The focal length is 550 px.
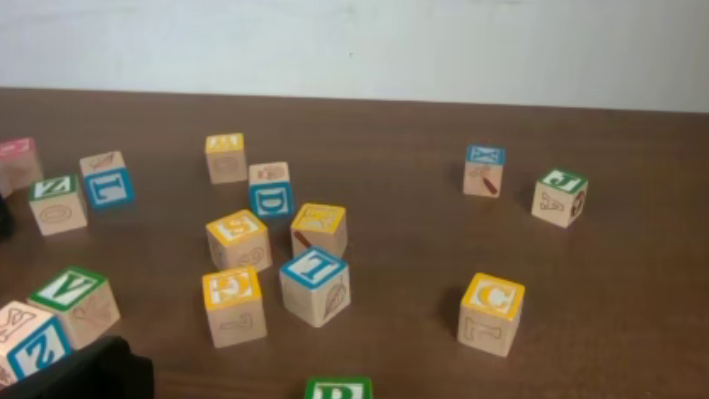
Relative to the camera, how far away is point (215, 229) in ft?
1.218

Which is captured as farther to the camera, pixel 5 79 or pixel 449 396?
pixel 5 79

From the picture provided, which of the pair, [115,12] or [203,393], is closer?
[203,393]

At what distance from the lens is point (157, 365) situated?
31.8 centimetres

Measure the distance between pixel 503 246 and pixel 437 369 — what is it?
0.123m

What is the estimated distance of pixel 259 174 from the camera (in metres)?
0.429

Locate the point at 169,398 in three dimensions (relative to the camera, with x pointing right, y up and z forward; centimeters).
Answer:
(-9.4, -10.2, 30.1)

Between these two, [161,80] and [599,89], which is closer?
[599,89]

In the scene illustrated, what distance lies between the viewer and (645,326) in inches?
12.72

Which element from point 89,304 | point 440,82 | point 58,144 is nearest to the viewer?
point 89,304

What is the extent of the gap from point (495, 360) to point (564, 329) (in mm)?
52

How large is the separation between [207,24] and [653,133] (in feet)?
1.597

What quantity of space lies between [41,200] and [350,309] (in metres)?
0.237

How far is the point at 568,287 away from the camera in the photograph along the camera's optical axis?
1.164ft

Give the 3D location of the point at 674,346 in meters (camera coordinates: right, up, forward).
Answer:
(0.186, -0.086, 0.310)

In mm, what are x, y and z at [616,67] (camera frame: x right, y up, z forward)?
(283, 143, 567)

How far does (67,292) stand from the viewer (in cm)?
32.7

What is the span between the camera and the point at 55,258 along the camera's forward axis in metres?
0.404

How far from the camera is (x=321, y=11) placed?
0.579 metres

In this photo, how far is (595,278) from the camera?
0.362 meters

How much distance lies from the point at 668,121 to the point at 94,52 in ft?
2.100

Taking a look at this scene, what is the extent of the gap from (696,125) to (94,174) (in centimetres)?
57.6

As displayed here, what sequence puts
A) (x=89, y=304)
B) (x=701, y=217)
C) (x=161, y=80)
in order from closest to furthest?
(x=89, y=304)
(x=701, y=217)
(x=161, y=80)
